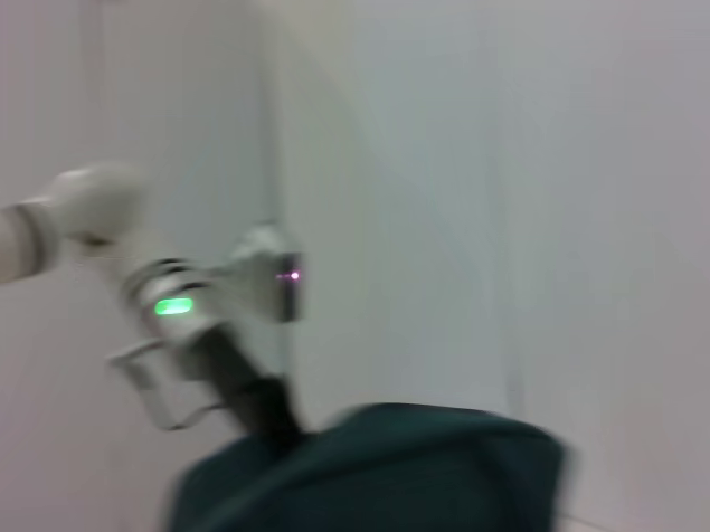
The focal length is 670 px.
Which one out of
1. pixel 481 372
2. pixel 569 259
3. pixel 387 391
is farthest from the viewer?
pixel 387 391

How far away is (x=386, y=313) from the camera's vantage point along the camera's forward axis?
3.370 feet

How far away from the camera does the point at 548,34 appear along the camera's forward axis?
69.6cm

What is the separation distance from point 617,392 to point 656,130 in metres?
0.244

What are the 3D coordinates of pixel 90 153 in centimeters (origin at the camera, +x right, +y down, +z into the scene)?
(-52.5, -22.3, 136.0)

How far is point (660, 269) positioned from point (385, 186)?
48.6cm

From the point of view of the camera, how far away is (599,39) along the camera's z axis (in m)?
0.638

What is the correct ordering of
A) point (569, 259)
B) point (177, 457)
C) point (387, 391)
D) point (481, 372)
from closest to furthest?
point (569, 259)
point (481, 372)
point (387, 391)
point (177, 457)

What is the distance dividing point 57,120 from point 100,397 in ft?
1.843

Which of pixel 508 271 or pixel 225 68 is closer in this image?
pixel 508 271

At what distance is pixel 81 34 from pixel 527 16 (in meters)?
0.972

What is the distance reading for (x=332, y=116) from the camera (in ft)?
3.767

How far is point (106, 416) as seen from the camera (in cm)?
140.8

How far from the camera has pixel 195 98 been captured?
1406 mm

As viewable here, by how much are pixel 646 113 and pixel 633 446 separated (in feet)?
0.997

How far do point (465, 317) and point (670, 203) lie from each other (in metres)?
0.319

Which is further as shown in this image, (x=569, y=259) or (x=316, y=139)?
(x=316, y=139)

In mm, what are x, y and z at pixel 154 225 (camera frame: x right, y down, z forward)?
(-408, -83, 1391)

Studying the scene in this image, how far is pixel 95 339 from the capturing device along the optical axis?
1.403 meters

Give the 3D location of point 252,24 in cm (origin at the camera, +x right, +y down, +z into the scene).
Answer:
(-21.5, -50.7, 143.0)

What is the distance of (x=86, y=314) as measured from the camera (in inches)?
55.04

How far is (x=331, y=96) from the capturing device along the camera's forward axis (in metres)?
1.148

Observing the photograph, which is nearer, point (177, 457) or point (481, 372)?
point (481, 372)
